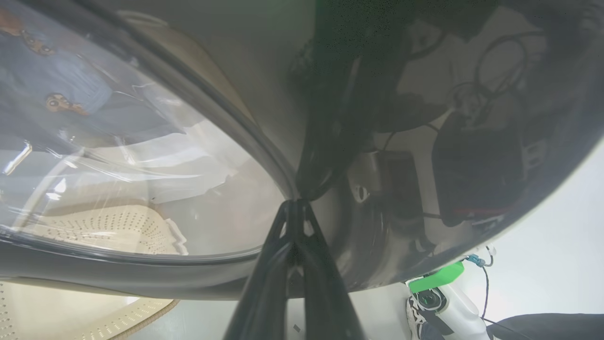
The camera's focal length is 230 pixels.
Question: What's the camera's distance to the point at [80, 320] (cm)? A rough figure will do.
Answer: It's 42 centimetres away.

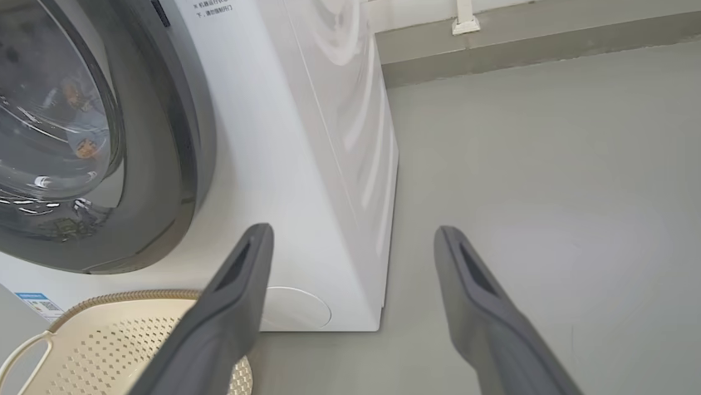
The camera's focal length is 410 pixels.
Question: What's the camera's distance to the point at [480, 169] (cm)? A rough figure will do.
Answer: It's 75 centimetres away.

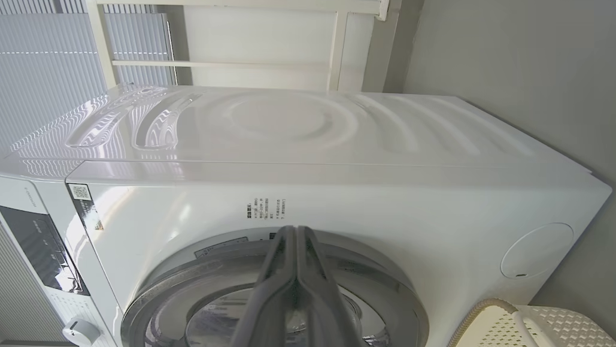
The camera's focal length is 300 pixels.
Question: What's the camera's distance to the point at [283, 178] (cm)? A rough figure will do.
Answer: It's 32 centimetres away.

